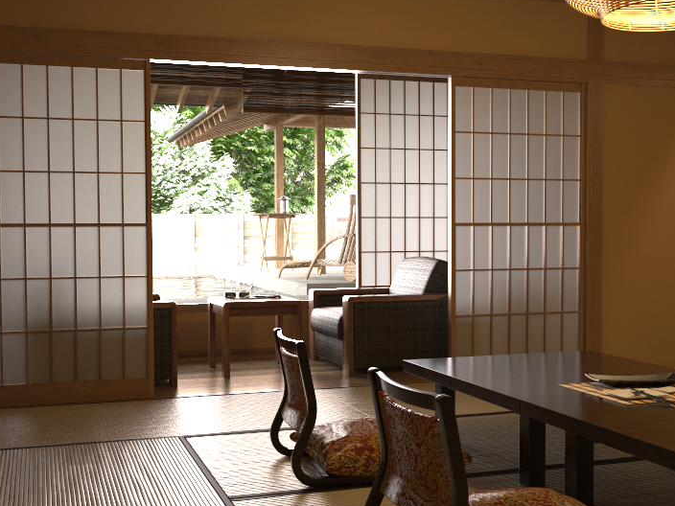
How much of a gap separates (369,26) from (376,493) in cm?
346

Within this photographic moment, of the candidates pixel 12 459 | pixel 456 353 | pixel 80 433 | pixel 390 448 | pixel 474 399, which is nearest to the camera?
pixel 390 448

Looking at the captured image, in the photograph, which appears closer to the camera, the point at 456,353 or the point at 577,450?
the point at 577,450

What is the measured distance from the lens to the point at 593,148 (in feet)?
19.0

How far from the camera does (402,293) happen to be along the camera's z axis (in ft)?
20.4

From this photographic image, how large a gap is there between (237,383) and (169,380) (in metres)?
0.43

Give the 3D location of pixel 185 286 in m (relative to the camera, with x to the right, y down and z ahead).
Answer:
(-1.80, 0.39, 9.96)

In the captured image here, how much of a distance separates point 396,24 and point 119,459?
3161 millimetres

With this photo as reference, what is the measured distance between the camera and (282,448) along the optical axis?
355 cm

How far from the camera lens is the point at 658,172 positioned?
19.6 ft

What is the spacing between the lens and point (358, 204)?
277 inches

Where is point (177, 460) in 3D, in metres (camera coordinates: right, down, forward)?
(-0.67, 0.86, 3.50)

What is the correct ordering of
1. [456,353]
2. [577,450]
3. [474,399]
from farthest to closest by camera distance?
[456,353], [474,399], [577,450]

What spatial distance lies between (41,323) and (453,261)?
423 cm

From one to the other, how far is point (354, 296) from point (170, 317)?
4.01 ft

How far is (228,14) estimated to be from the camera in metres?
4.94

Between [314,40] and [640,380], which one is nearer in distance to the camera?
[640,380]

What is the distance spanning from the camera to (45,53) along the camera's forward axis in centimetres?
460

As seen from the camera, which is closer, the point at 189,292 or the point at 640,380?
the point at 640,380

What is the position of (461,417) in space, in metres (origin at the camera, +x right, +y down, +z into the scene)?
(0.63, 0.84, 4.36)

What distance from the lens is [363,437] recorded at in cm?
325

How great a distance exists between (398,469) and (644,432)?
0.74 metres

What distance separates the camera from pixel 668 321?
6.02 m
